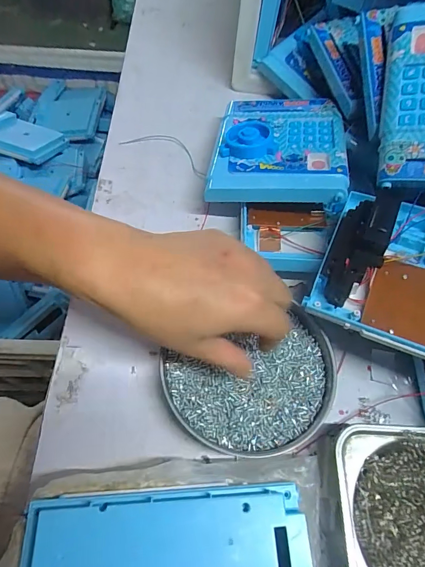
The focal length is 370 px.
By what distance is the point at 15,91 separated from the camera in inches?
39.82

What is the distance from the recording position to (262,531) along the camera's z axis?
20.7cm

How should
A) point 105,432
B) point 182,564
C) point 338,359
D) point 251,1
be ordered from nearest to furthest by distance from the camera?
point 182,564 → point 105,432 → point 338,359 → point 251,1

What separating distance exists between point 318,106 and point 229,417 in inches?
13.46

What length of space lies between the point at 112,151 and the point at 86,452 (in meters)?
0.318

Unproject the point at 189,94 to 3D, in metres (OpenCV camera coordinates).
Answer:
(-0.031, -0.257, 0.501)

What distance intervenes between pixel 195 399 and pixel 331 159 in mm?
248

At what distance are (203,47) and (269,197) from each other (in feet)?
1.149

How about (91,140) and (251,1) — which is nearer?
(251,1)

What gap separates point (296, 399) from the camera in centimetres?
29.0

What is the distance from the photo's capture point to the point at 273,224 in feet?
1.155

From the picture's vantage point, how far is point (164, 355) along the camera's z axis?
0.297 metres

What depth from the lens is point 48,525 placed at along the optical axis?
0.678ft

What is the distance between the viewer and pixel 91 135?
2.804ft

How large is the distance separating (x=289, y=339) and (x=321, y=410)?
61mm

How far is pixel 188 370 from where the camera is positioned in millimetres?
299

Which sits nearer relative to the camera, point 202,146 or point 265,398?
point 265,398

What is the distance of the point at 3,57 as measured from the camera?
3.162 feet

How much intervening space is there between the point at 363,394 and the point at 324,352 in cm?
4.9

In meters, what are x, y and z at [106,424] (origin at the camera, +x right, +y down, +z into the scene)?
(-0.083, 0.110, 0.286)

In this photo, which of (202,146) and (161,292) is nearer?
(161,292)

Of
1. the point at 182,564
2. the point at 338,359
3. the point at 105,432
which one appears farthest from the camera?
the point at 338,359

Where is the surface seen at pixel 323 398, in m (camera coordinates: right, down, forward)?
(0.087, 0.091, 0.288)
